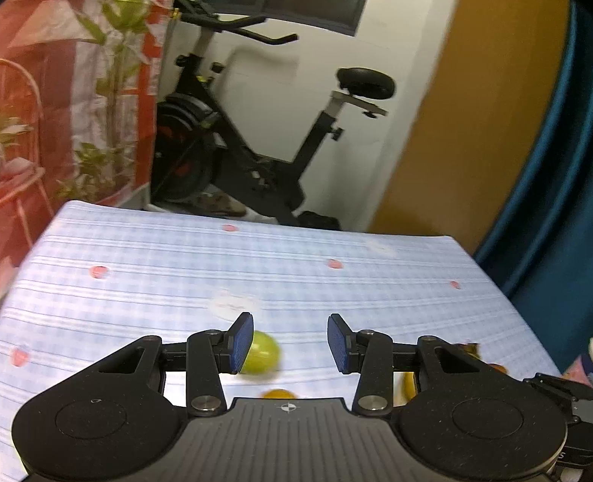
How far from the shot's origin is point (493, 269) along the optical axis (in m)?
0.653

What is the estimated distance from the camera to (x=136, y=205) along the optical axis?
101.6cm

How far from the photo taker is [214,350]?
0.314ft

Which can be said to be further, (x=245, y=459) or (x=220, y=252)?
(x=220, y=252)

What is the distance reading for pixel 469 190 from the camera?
1.974 ft

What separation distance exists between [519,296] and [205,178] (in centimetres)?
116.7

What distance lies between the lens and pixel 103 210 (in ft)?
1.326

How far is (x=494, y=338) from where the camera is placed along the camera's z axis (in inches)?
15.22

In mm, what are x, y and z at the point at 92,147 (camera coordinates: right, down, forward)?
(-629, -298, 678)

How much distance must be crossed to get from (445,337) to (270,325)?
0.865 ft

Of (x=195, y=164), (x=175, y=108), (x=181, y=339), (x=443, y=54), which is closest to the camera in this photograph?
(x=181, y=339)

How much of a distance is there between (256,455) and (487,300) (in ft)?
1.967

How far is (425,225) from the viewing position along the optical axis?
0.684 metres

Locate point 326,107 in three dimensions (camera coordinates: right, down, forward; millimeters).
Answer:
(103, -449, 874)

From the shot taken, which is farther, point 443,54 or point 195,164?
point 195,164

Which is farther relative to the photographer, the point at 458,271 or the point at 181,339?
the point at 458,271

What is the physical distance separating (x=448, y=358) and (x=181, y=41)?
152.0 centimetres

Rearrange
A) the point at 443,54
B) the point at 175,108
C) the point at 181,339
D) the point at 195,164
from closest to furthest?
the point at 181,339
the point at 443,54
the point at 175,108
the point at 195,164

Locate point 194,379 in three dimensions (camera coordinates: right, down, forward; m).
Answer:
(-0.028, 0.037, 0.067)

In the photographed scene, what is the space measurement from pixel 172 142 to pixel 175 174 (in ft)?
0.476

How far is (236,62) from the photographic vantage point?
3.580 ft

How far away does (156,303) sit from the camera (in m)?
0.293

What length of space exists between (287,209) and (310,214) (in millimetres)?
267
